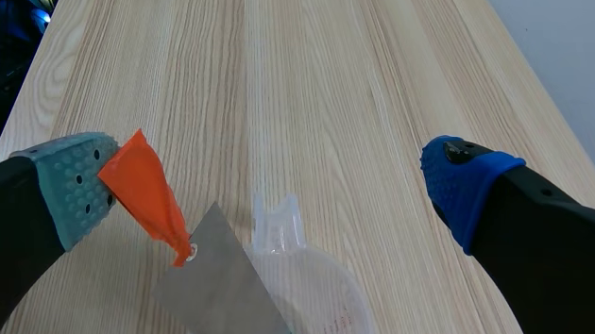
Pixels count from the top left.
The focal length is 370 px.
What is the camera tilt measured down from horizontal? 57 degrees
